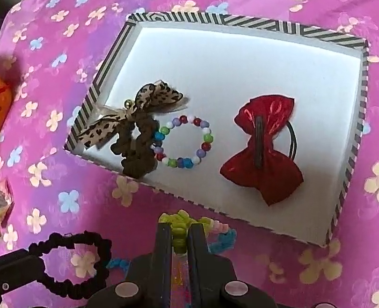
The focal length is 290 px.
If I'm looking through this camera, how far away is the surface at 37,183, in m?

Approx. 0.399 metres.

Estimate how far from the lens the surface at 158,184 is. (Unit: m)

Approx. 0.329 metres.

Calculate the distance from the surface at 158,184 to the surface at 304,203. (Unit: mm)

Approx. 163 millimetres.

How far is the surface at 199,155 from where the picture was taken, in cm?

Approx. 31.8 centimetres.

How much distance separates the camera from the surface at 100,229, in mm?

Approx. 340 millimetres.

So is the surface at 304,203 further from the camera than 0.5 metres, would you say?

No.

